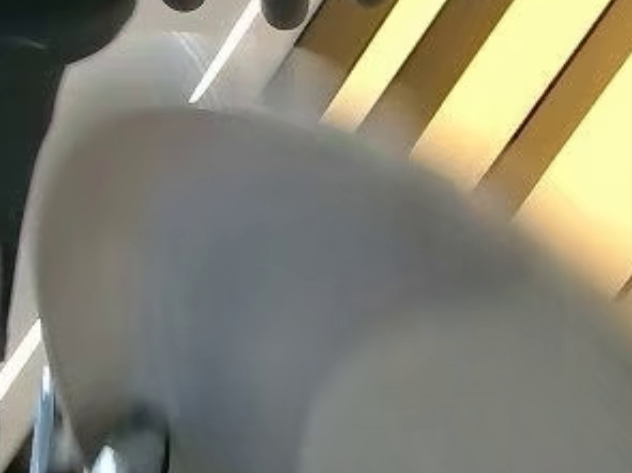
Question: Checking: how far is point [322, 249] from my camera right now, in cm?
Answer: 18.2 cm

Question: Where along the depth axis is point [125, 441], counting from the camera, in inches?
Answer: 8.0 in

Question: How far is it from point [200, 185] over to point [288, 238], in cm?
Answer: 2.8 cm

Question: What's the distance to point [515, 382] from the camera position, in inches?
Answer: 6.7 in

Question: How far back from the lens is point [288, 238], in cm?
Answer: 18.3 cm

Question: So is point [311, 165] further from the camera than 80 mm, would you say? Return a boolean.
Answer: true

